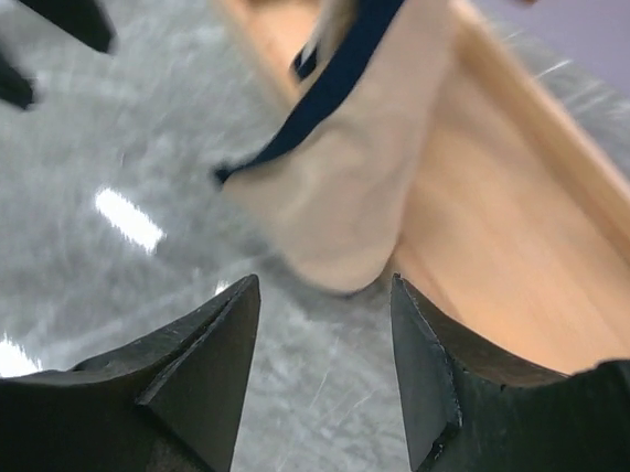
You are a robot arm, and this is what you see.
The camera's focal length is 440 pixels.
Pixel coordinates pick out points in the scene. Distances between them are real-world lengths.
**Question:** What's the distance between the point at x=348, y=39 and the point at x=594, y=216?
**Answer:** A string stretched from the point at x=348, y=39 to the point at x=594, y=216 would measure 34.8 centimetres.

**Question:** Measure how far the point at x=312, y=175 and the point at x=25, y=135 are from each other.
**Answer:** The real-world distance between the point at x=312, y=175 and the point at x=25, y=135 is approximately 30.6 centimetres.

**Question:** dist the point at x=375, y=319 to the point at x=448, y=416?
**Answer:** The straight-line distance between the point at x=375, y=319 and the point at x=448, y=416 is 29.5 centimetres.

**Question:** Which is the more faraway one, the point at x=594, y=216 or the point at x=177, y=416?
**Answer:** Given the point at x=594, y=216 and the point at x=177, y=416, the farther one from the lens is the point at x=594, y=216.

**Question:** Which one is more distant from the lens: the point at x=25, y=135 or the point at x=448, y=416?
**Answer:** Of the two, the point at x=25, y=135 and the point at x=448, y=416, the farther is the point at x=25, y=135.

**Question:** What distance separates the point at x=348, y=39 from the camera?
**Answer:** The distance between the lens and the point at x=348, y=39 is 18.5 centimetres.

